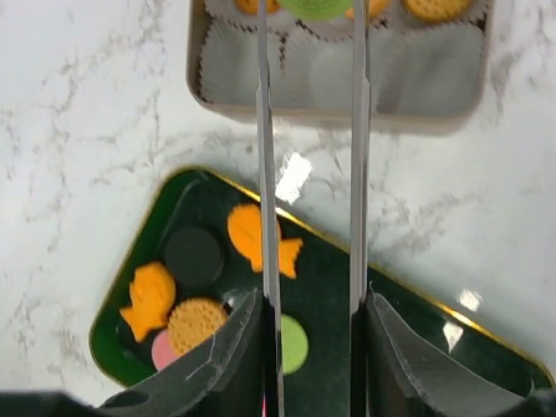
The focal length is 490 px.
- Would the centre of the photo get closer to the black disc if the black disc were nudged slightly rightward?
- Yes
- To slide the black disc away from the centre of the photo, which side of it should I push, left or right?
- Right
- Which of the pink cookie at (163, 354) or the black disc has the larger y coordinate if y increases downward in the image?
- The pink cookie
